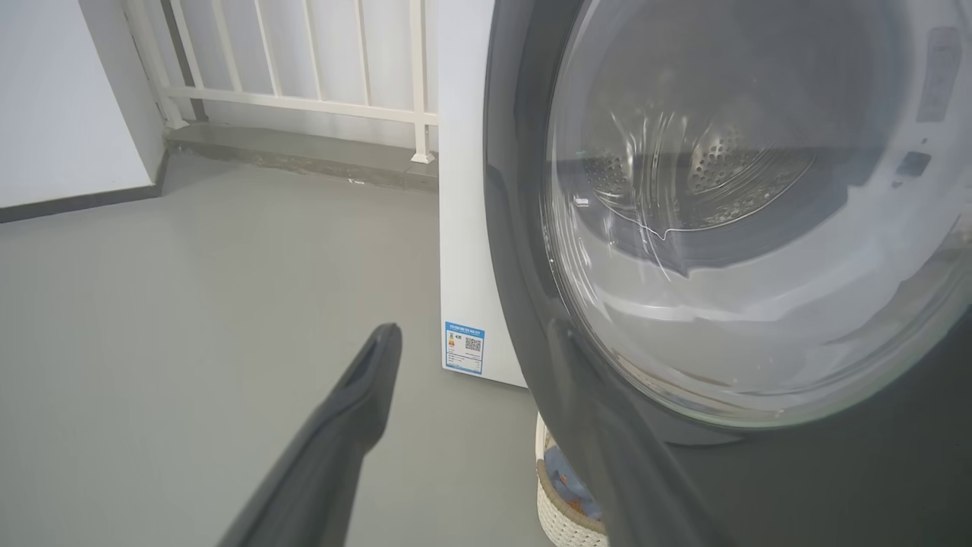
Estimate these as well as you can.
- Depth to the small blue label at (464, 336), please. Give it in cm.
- 58 cm.
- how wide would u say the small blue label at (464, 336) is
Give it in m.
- 0.06 m.
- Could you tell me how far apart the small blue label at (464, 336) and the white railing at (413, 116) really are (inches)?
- 32 in.
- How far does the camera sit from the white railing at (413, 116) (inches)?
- 45 in.
